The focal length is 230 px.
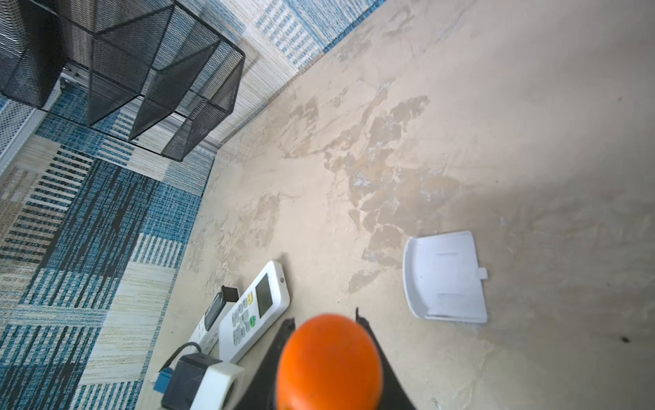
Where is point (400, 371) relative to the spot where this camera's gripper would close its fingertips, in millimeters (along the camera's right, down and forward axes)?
(51, 51, 54)

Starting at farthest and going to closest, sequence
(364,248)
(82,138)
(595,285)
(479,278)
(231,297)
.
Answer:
(82,138), (231,297), (364,248), (479,278), (595,285)

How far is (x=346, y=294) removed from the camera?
0.648 ft

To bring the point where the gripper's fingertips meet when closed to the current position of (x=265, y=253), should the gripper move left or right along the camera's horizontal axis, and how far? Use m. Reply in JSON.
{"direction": "left", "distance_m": 0.078}

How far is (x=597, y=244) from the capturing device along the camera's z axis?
0.11 m

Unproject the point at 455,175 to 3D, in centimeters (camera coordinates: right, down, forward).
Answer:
(9.4, -1.8, 16.4)

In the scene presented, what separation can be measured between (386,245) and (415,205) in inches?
1.47

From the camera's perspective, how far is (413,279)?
0.16 m

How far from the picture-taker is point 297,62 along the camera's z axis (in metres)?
0.45

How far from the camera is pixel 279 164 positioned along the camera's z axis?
0.37 m

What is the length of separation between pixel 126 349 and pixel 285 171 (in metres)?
0.61

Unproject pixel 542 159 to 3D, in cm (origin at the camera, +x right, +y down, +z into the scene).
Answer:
(12.5, -2.3, 13.2)

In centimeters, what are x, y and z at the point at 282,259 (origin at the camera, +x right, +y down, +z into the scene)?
(-5.0, 6.5, 28.0)

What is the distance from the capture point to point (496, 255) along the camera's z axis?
0.434ft

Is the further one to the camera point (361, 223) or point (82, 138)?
point (82, 138)

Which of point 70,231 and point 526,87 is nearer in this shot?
point 526,87

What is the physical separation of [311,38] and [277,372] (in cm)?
46.0

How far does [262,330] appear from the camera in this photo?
0.25 metres

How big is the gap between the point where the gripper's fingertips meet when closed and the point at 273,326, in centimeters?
18.5

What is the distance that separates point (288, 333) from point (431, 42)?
26.0 cm

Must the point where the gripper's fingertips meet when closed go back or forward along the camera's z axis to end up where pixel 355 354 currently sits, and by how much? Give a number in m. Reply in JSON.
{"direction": "back", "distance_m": 0.036}

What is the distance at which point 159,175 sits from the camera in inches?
26.05

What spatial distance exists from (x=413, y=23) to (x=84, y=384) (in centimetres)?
88.0

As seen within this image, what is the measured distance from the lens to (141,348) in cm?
58.2

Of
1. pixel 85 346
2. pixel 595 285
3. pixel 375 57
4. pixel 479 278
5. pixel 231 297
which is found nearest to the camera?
pixel 595 285

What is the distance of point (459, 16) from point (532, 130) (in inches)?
5.26
